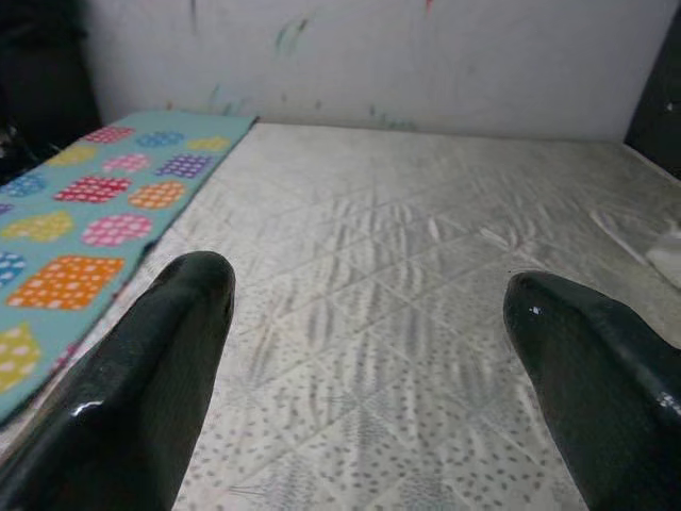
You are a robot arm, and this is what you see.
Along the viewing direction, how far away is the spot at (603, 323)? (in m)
0.071
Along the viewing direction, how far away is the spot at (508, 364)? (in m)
0.606
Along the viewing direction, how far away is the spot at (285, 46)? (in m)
1.400
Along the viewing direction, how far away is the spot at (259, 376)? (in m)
0.574
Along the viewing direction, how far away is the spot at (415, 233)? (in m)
0.900
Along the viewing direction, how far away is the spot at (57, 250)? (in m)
0.804
